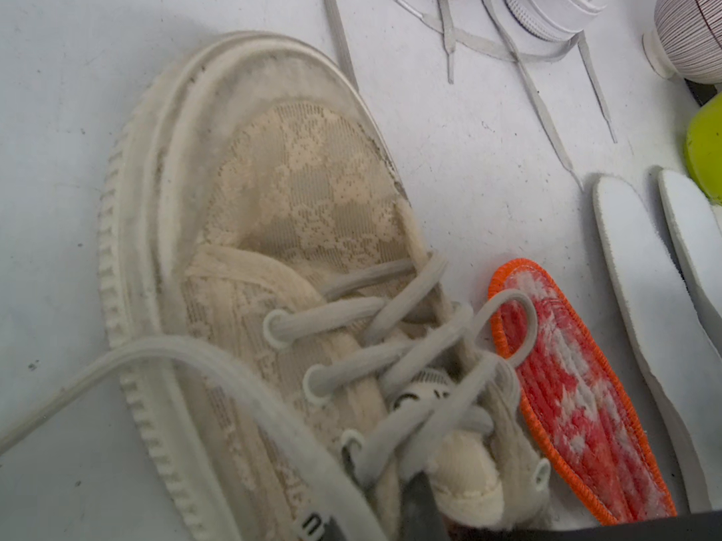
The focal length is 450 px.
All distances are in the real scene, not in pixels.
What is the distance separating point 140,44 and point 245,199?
0.268ft

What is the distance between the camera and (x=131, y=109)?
0.507ft

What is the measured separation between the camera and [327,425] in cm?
9.9

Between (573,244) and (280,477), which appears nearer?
(280,477)

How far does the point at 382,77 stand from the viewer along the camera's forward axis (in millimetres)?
221

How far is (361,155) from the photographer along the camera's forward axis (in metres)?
0.15

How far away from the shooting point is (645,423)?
27.4 cm

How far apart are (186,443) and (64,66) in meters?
0.12

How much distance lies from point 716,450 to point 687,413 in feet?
0.11

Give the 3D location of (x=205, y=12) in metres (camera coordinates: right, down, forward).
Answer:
(-0.063, -0.099, 0.177)

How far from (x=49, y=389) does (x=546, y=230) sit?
24.8 cm

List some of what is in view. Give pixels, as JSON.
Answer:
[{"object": "worn beige lace-up shoe", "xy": [271, 195]}]

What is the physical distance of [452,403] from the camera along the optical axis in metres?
0.10

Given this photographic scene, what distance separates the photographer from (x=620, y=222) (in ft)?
0.95

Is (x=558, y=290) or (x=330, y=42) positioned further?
(x=558, y=290)

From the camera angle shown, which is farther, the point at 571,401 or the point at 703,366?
the point at 703,366

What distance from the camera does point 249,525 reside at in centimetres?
11.1

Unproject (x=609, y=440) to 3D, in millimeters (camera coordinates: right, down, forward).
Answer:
(130, 82, 237)
